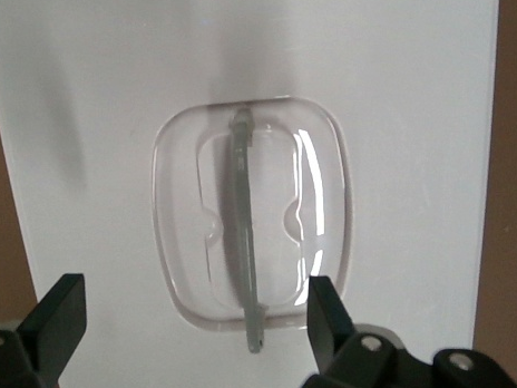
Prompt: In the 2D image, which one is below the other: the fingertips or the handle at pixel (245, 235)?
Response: In the 2D image, the fingertips are below the handle at pixel (245, 235).

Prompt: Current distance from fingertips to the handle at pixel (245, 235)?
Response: I'd put it at 2.2 in.

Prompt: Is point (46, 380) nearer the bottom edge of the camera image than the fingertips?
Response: Yes.

